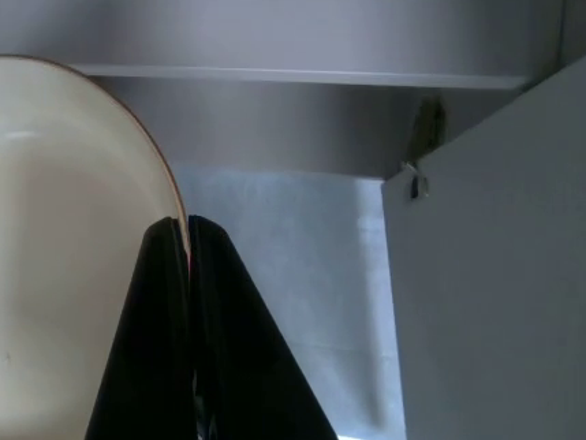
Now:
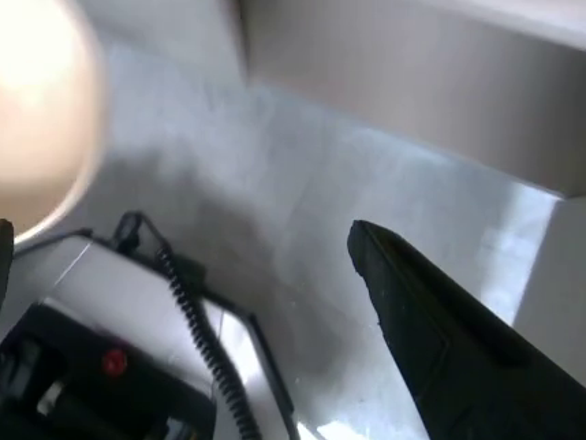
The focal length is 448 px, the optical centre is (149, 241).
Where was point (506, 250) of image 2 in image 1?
[370, 236]
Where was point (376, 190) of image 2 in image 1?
[248, 219]
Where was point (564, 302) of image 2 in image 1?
[409, 270]
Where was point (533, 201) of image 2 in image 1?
[370, 191]
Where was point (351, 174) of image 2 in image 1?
[223, 211]
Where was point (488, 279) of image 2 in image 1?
[367, 265]
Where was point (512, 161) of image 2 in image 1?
[337, 164]
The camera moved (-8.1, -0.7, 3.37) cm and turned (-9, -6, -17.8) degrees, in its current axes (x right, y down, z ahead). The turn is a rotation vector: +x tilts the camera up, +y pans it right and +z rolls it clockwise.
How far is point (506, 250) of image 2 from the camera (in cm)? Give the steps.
Same point in image 1: (370, 236)
Lens distortion: too large to triangulate
Depth ~ 60.4 cm
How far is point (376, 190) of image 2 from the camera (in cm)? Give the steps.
Same point in image 1: (248, 219)
Lens distortion: small
Without the rotation = (248, 219) rotated by (9, 6, 17.8) degrees = (313, 187)
Parallax in x = 313 - 376 = -63 px
Pixels from centre = 313 - 149 = 164 px
Depth = (focal length * move right - pixels from centre * move ahead) / parallax = (448 * (-8.1) - 164 * 3.37) / (-63) = (-3628.8 - 552.68) / (-63) = -4181.48 / (-63) = 66.4 cm
